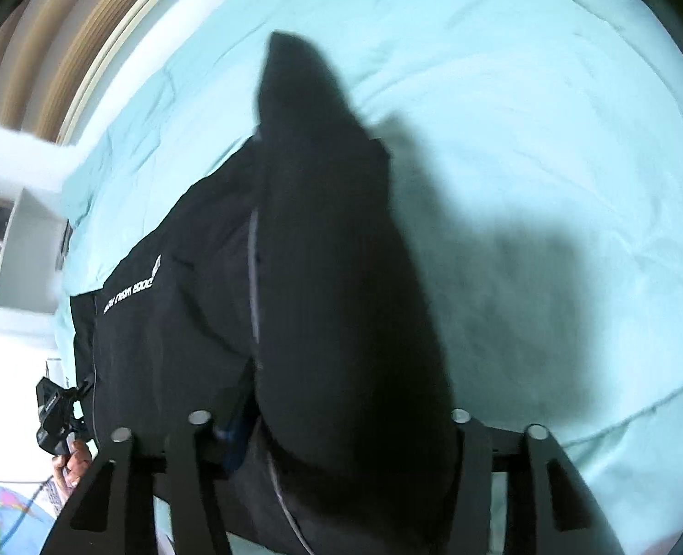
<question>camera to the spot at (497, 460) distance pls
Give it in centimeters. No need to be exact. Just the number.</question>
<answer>6</answer>
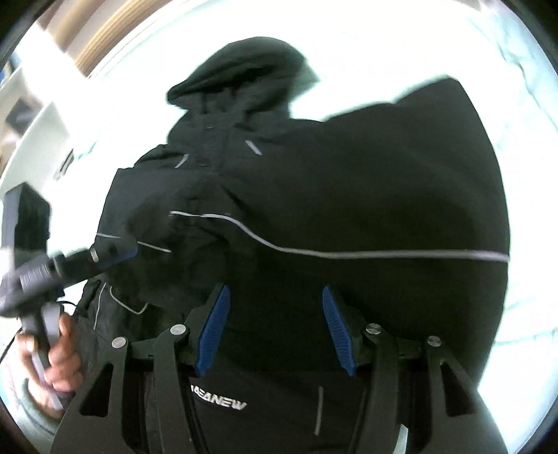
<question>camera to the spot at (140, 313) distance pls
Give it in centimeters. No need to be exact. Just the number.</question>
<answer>24</answer>
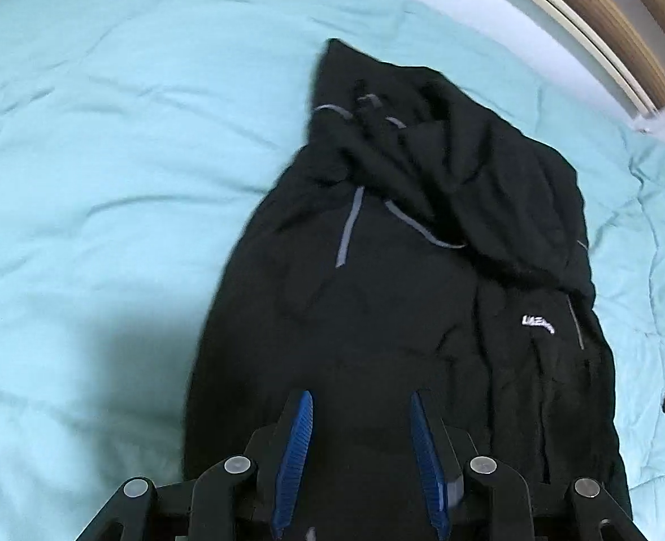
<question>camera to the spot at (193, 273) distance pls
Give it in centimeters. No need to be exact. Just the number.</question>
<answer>24</answer>
